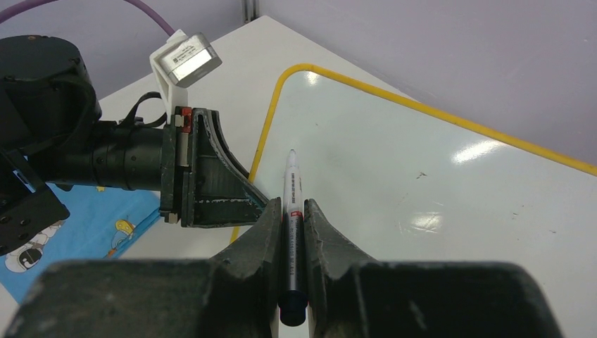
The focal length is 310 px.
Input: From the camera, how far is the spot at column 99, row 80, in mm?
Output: 564 mm
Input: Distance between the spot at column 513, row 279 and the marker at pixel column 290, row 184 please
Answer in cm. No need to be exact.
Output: 13 cm
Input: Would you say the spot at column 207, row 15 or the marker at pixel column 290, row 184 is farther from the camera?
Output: The spot at column 207, row 15
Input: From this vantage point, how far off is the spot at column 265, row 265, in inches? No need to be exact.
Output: 3 in
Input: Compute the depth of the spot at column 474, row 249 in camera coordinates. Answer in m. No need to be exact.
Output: 0.23 m
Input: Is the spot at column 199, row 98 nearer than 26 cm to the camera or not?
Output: No
